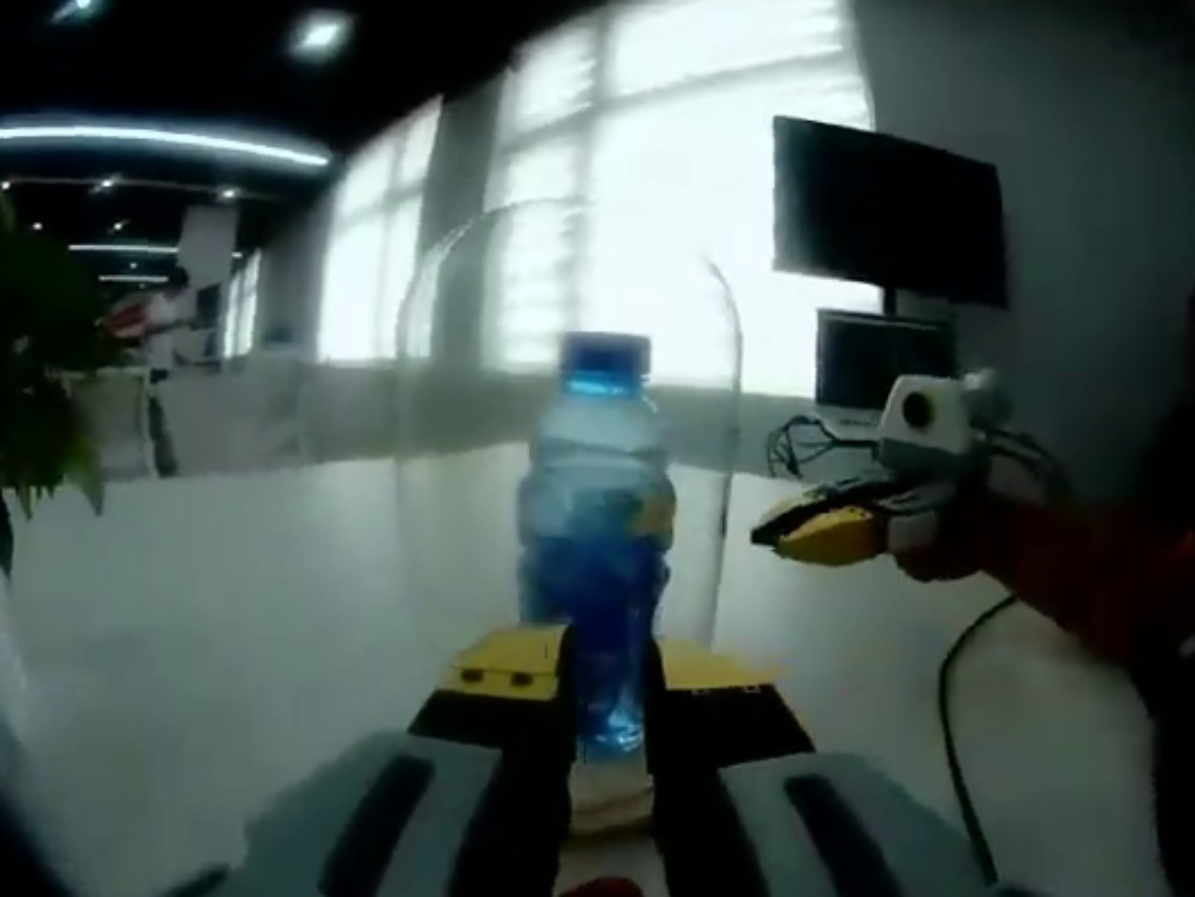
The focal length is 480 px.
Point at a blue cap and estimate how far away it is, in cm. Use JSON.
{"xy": [591, 350], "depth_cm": 19.1}
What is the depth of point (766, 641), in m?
0.348
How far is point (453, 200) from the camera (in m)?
2.304
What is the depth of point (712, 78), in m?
1.471
